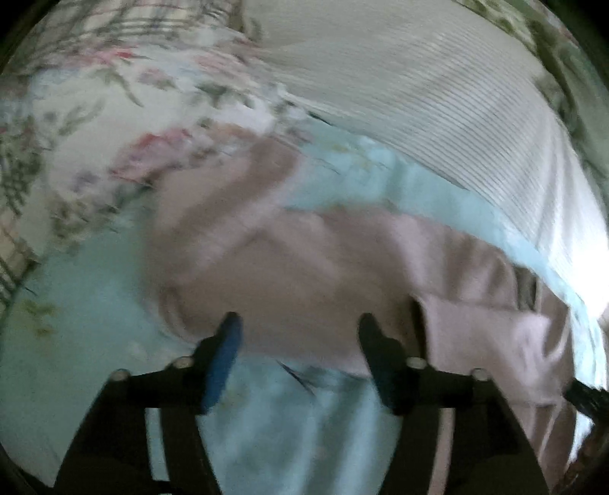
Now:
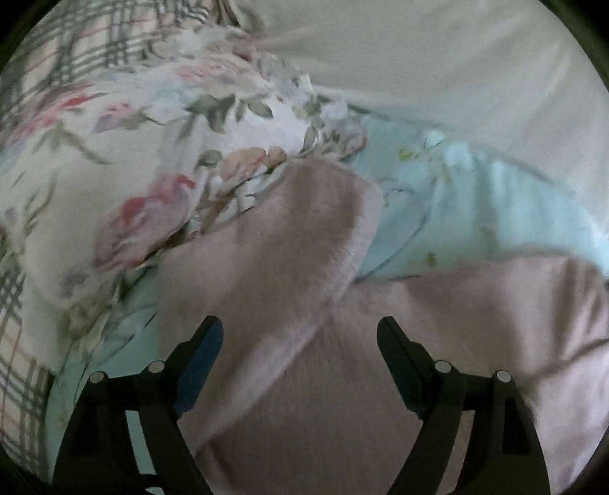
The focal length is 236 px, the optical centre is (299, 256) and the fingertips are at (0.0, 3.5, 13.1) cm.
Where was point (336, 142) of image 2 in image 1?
[291, 134]
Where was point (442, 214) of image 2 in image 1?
[356, 187]
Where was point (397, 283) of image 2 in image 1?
[315, 215]
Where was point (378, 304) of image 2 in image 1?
[300, 224]
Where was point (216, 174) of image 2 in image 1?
[207, 135]
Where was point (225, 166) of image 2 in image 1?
[215, 131]
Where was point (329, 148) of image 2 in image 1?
[286, 137]
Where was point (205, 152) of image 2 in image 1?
[204, 118]
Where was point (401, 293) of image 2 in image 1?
[316, 220]
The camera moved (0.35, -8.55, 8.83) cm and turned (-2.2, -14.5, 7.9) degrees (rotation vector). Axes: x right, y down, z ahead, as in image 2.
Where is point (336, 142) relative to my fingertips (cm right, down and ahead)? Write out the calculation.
Match in image 1: (291, 134)
Lens distortion: too large to triangulate
Depth: about 26.2 cm
Right of the camera: about 4.5 cm
Down from the camera: about -13.9 cm
Offset = (right, down, depth) - fingertips = (4.5, -13.9, 26.2) - (0.0, 3.5, 13.1) = (4.5, -17.4, 13.1) cm
Is that point where the fingertips would close? no
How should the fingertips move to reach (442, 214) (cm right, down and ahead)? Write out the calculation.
Match in image 1: (356, 187)
Lens distortion: noticeable, but triangulation still works here
With the camera's turn undone = (356, 187) rotated by (2.2, 14.5, -7.9) degrees = (414, 157)
Shift in y = 157 - 214 = -57 px
Pixels from centre = 157 - 256 = -99 px
Depth = (focal length * move down - pixels from centre * move ahead) / shift = (236 * (-8.55) - (-99) * 8.83) / (-57) = (-2017.8 - (-874.17)) / (-57) = -1143.63 / (-57) = 20.1 cm
Right of the camera: about 14.1 cm
Down from the camera: about -4.2 cm
Offset = (right, down, depth) - fingertips = (14.1, -4.2, 20.1) - (0.0, 3.5, 13.1) = (14.1, -7.7, 7.0) cm
Is that point where the fingertips would close? no
